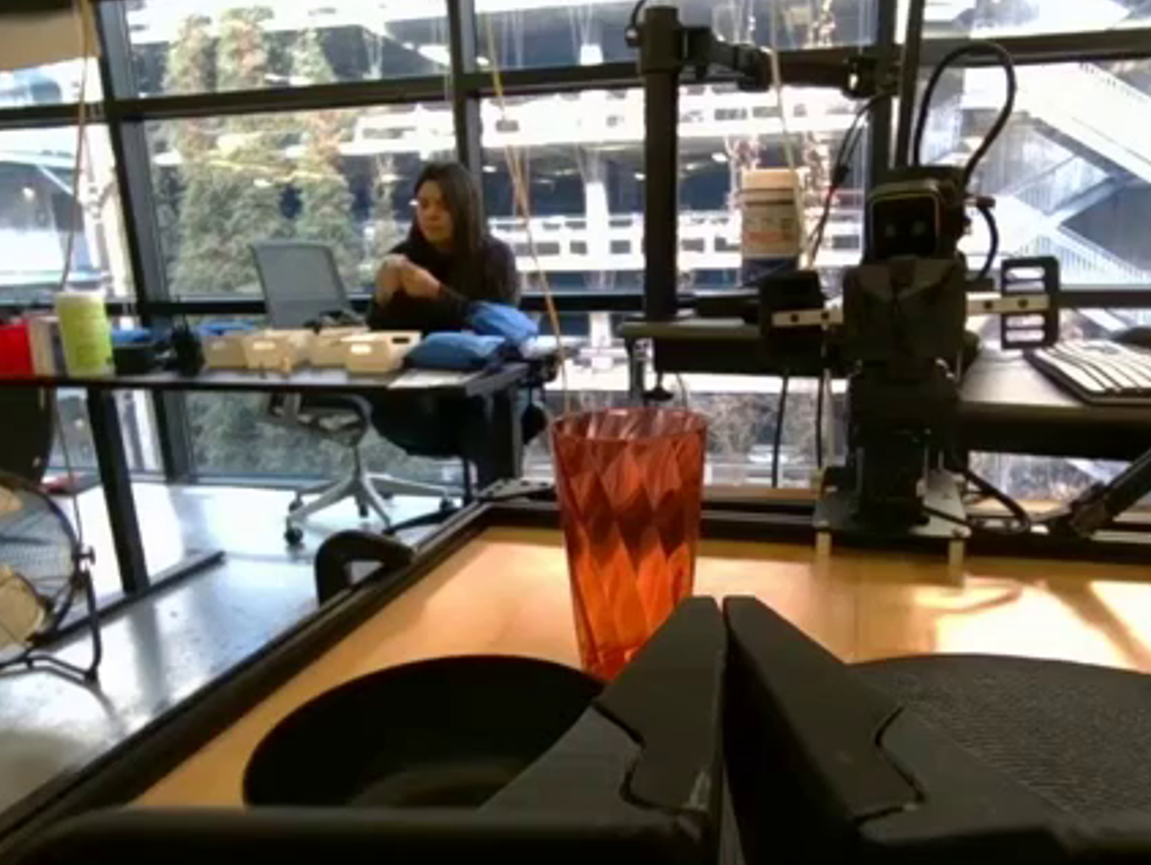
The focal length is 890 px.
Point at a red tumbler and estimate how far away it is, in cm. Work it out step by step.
Location: (628, 451)
Edges: (565, 544), (696, 544)
Size in the image = 696 − 565 = 131 px
Real size ≈ 7.5 cm
Depth = focal length × real size / size in the image = 890 × 7.5 / 131 = 51.0 cm
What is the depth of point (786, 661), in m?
0.084
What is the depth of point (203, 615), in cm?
278.9
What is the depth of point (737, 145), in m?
3.154
